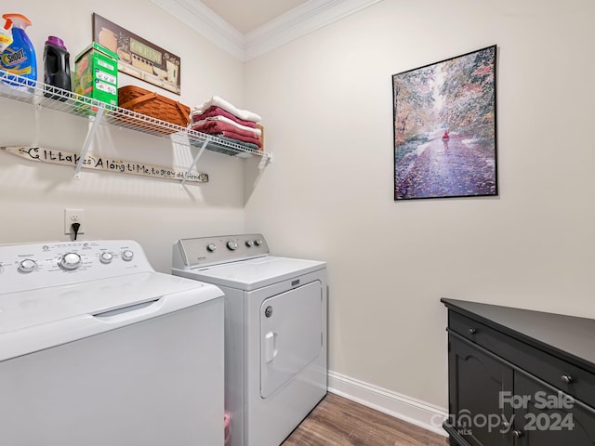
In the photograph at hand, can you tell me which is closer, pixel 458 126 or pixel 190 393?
pixel 190 393

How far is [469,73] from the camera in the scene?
4.73 ft

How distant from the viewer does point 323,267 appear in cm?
183

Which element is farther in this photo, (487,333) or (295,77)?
(295,77)

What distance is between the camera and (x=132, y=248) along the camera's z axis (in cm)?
136

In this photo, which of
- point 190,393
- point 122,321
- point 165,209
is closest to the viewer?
point 122,321

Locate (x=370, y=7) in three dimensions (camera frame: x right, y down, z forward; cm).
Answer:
(45, -132, 176)

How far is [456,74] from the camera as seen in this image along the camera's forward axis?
1479mm

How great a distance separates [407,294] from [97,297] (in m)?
1.47

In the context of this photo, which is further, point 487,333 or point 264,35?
point 264,35

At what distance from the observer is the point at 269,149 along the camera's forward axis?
2.22m

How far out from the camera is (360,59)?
1.80 meters

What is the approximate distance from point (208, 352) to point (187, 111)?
1302mm

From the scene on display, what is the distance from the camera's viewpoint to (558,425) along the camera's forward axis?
2.94 feet

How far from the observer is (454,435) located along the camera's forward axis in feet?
4.44

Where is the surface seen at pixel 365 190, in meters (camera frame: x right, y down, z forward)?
(0.43, -0.21, 1.78)

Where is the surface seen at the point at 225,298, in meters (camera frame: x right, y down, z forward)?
(-0.34, 0.36, 1.35)

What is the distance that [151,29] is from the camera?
171 cm

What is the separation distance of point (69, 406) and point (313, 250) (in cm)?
147

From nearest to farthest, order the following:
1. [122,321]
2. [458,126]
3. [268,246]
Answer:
[122,321], [458,126], [268,246]

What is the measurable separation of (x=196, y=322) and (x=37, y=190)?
979 mm

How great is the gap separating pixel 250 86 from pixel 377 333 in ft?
6.83

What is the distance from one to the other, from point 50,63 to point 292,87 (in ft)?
4.54
